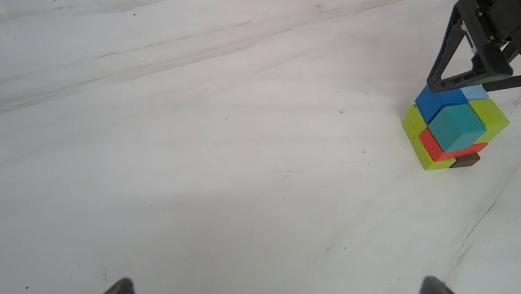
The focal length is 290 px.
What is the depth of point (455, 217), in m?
0.278
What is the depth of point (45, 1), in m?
0.365
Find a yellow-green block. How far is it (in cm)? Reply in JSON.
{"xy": [486, 110], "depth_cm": 28.1}
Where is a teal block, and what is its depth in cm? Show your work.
Pixel: (458, 128)
Opposite edges: (442, 108), (469, 146)
Span in pixels = √((469 - 442)² + (146 - 108)²) = 47 px
True span ≈ 4.3 cm
Depth = focal length × true span / span in pixels = 290 × 4.3 / 47 = 26.5 cm
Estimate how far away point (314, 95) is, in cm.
34.2
